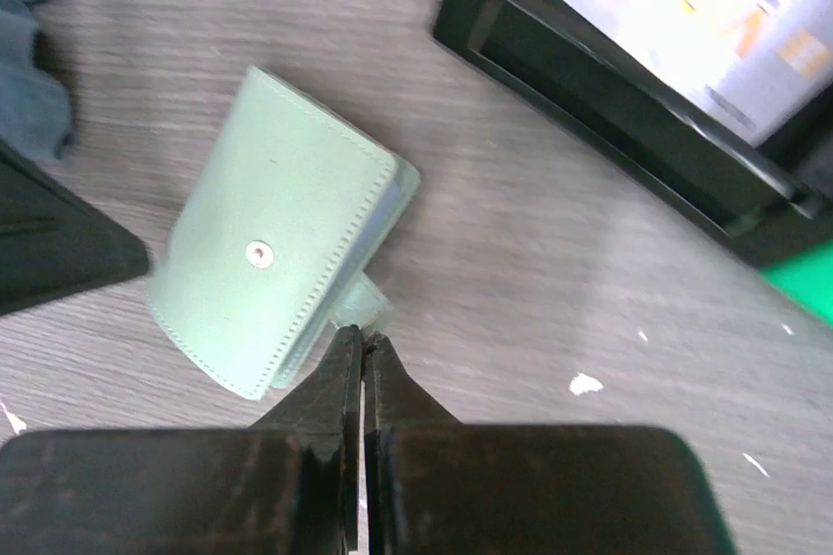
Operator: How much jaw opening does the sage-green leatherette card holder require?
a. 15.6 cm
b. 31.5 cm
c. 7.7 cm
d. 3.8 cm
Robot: c
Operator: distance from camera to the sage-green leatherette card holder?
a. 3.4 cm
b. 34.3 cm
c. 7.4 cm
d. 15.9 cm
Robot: d
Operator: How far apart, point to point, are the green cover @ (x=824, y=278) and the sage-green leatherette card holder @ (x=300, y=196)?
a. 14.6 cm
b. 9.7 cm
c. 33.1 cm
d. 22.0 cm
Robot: a
